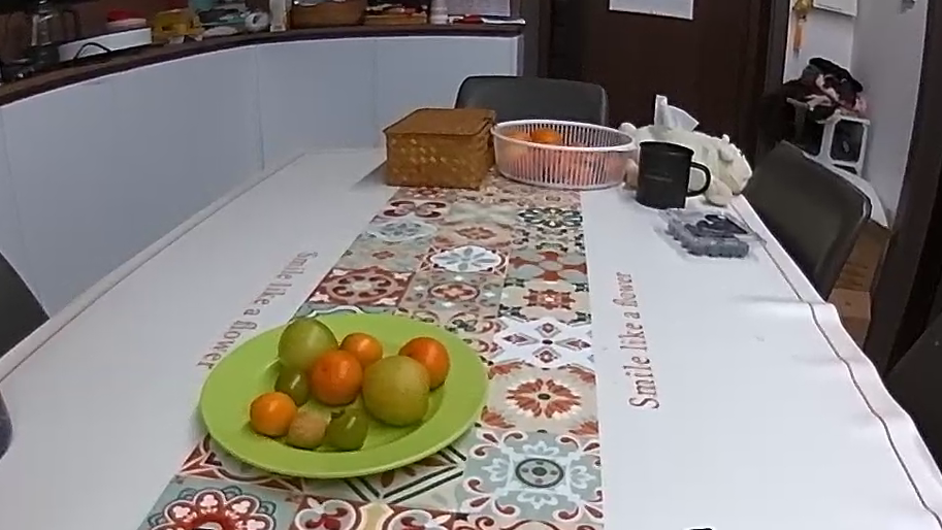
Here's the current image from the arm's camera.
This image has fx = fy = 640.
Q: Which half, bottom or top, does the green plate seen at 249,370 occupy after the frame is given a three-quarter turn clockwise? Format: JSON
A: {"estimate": "bottom"}
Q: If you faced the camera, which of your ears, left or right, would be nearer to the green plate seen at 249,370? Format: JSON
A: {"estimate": "right"}
